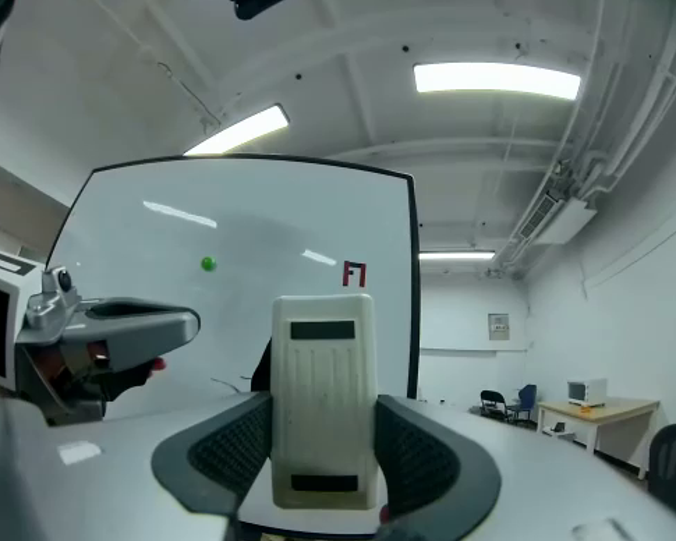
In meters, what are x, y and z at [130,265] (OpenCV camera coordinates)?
(-0.501, -0.025, 0.379)

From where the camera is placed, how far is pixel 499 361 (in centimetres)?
336.3

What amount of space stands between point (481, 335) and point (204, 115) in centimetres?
531.7

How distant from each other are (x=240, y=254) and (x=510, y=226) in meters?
4.015

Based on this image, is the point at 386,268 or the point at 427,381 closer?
the point at 386,268

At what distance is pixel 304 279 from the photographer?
1.369ft

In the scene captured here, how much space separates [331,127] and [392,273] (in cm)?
251.1

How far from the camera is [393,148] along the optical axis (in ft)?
7.219

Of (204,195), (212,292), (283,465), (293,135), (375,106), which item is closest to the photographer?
(283,465)

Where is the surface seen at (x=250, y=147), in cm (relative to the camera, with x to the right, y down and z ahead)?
(-116.0, -170.8, 255.5)

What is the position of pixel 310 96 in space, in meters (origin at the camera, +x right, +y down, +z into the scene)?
(-0.267, -1.882, 1.951)

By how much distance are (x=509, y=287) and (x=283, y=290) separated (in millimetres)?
4907

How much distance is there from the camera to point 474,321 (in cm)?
379.6

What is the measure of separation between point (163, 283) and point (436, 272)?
4698 millimetres

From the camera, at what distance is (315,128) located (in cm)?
231.3

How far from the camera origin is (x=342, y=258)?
1.454ft

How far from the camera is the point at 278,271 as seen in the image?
0.418m

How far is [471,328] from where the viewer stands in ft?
12.396

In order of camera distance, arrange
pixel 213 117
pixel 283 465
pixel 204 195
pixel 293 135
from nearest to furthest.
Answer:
pixel 283 465, pixel 204 195, pixel 213 117, pixel 293 135

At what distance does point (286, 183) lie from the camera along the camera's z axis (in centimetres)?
50.5

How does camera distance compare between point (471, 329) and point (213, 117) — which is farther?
point (471, 329)

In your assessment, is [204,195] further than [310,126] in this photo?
No

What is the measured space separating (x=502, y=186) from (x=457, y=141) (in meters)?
1.033
